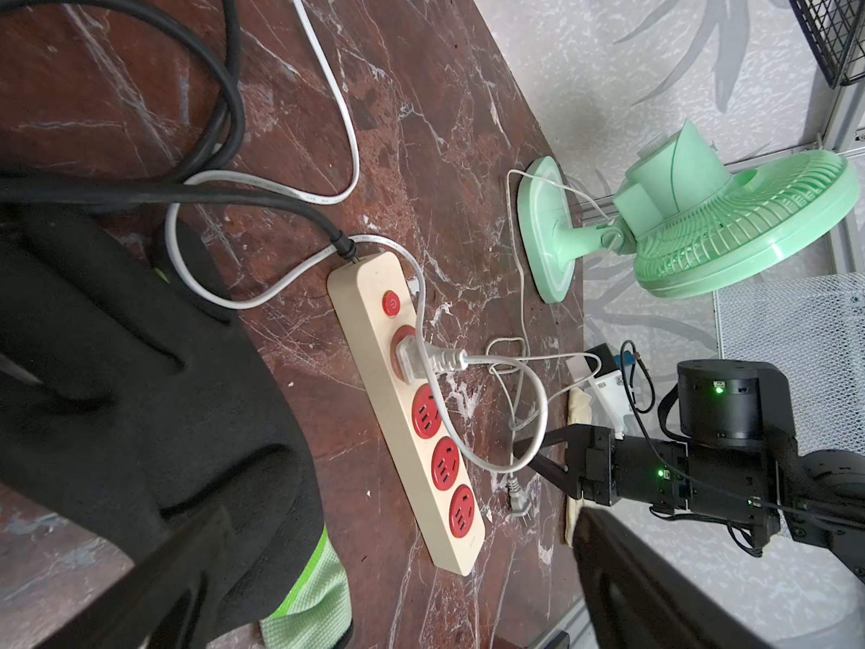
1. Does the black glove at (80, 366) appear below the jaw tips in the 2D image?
No.
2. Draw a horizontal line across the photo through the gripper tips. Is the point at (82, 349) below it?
No.
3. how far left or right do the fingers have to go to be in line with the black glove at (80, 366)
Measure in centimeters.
Left by 11.4 cm.
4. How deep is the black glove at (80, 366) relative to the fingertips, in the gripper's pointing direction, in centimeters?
About 4.7 cm.
